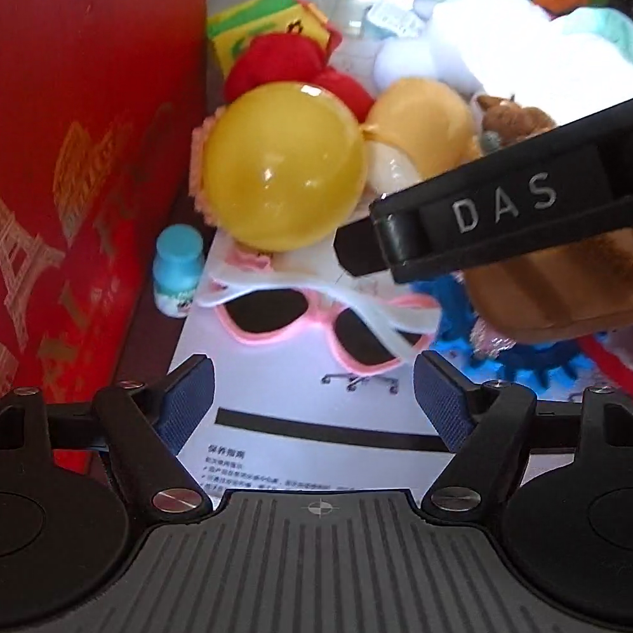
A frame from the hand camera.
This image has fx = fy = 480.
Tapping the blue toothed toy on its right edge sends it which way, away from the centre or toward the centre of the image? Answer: toward the centre
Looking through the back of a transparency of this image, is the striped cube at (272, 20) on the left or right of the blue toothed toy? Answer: right
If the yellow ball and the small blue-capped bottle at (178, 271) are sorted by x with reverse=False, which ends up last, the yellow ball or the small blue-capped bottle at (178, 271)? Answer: the yellow ball
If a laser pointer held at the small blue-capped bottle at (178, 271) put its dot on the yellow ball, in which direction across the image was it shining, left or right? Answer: right
